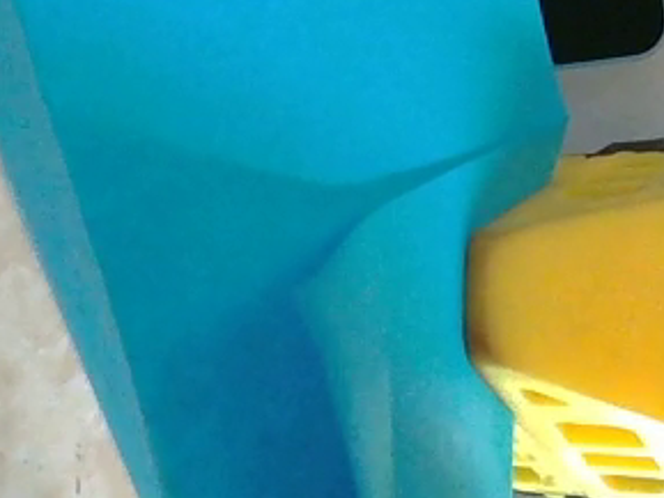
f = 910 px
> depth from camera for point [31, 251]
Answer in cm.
37.0 cm
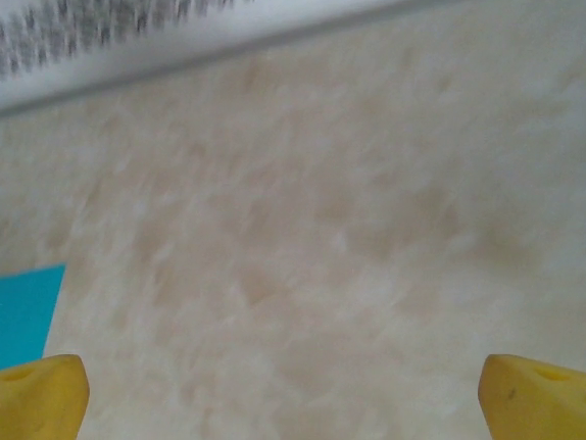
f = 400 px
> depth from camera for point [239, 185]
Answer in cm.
34.6 cm
